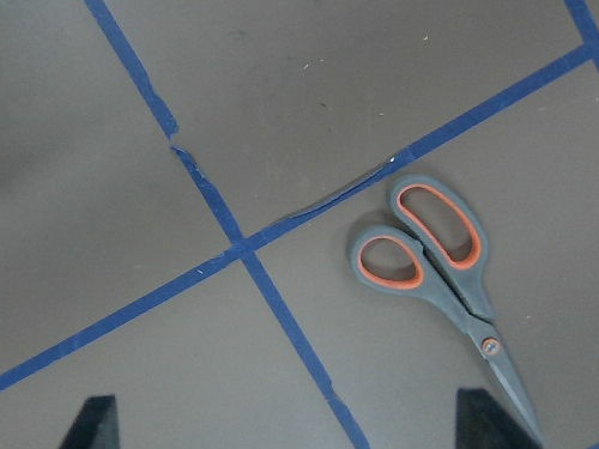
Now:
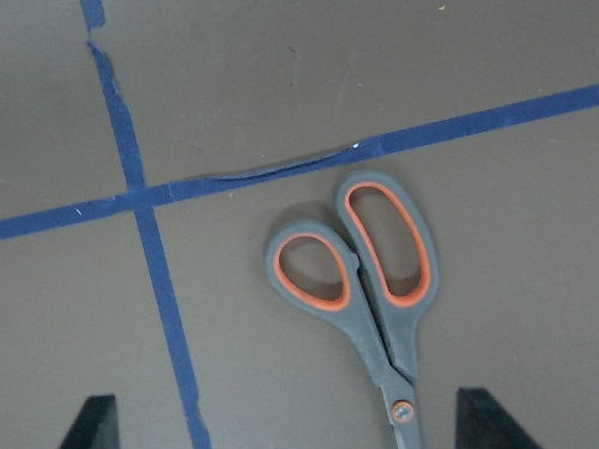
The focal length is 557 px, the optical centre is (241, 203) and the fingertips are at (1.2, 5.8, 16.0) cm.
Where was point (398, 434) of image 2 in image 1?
[492, 364]
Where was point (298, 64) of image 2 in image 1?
[330, 113]
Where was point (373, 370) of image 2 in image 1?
[458, 322]
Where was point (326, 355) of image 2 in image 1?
[418, 321]
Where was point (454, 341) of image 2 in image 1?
[514, 281]
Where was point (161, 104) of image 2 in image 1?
[237, 175]
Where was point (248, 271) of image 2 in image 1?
[340, 277]
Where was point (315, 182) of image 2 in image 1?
[370, 196]
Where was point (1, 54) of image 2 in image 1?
[109, 175]
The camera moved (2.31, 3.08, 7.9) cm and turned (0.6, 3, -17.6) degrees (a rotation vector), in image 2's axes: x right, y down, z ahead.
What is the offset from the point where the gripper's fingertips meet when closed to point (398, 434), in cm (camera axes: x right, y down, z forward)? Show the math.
Match in image 1: (492, 364)
Lens distortion: small
Without the rotation = (492, 364) rotated by (-0.6, -3, 17.6) degrees = (399, 430)
Shift in y = 430 − 434 = -4 px, too small to triangulate
Depth by eye ≈ 28.1 cm
Right of the camera = (x − centre x) × depth / focal length = (398 − 241) × 28.1 / 557 = 7.9 cm
Down from the camera = (y − centre y) × depth / focal length = (434 − 203) × 28.1 / 557 = 11.7 cm
Offset = (right, down, depth) − fingertips = (7.9, 11.7, 28.1) − (1.2, 5.8, 16.0) = (6.7, 5.9, 12.1) cm
Between the fingers? no
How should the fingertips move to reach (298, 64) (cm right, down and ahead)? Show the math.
Match in image 1: (330, 113)
Lens distortion: small
Without the rotation = (330, 113) rotated by (-0.6, -3, 17.6) degrees = (323, 146)
Shift in y = 146 − 64 = 82 px
Pixels from centre = 146 − 203 = -57 px
Depth = (focal length × move down − pixels from centre × move ahead) / shift = (557 × 3.08 − (-57) × 7.9) / 82 = (1715.56 − (-450.3)) / 82 = 2165.86 / 82 = 26.4 cm
Right of the camera = (x − centre x) × depth / focal length = (298 − 241) × 26.4 / 557 = 2.7 cm
Down from the camera = (y − centre y) × depth / focal length = (64 − 203) × 26.4 / 557 = -6.6 cm
Offset = (right, down, depth) − fingertips = (2.7, -6.6, 26.4) − (1.2, 5.8, 16.0) = (1.5, -12.4, 10.4) cm
Between the fingers? no
